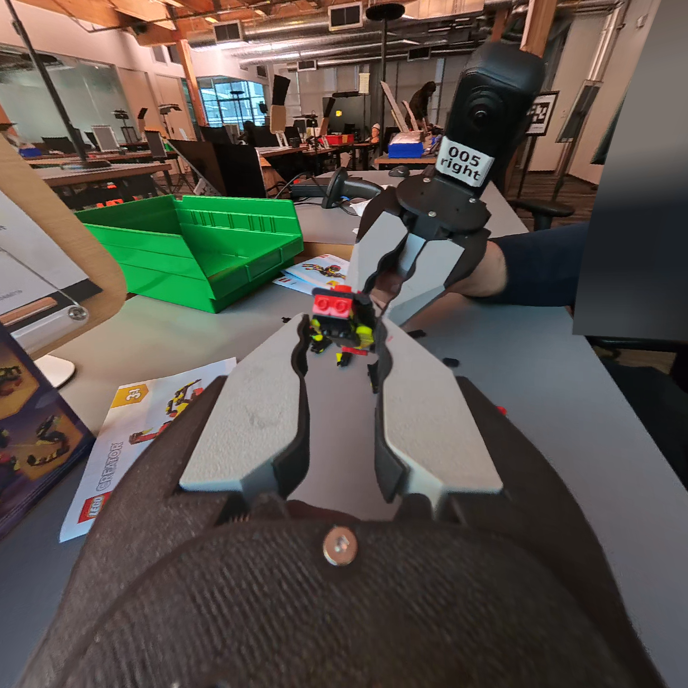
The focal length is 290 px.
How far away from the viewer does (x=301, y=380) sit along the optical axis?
9.4cm

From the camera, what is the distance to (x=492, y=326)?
0.326 m

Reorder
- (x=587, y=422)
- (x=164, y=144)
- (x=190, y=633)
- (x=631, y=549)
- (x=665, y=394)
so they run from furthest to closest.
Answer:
(x=164, y=144) > (x=665, y=394) > (x=587, y=422) > (x=631, y=549) > (x=190, y=633)

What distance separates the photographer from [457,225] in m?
0.211

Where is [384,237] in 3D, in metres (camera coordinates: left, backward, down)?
(-0.029, -0.206, -0.076)

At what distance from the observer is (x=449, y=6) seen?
491.0 centimetres

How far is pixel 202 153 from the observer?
0.739 meters

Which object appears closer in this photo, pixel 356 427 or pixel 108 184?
pixel 356 427

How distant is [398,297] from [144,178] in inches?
87.38

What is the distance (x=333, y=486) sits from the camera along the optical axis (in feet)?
0.605

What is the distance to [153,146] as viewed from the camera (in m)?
3.761

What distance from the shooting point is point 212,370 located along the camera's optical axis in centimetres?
27.7

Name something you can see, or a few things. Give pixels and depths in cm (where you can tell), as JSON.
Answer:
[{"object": "grey table", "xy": [521, 409], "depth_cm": 22.9}, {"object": "green bin", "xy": [193, 245]}]

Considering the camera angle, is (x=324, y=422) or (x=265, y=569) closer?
(x=265, y=569)

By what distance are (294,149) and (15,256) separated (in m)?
3.646

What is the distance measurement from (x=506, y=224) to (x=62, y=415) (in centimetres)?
72.0

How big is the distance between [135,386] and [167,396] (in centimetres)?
3.9

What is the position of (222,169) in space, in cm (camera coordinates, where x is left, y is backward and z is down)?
(32.2, -76.3, -46.1)
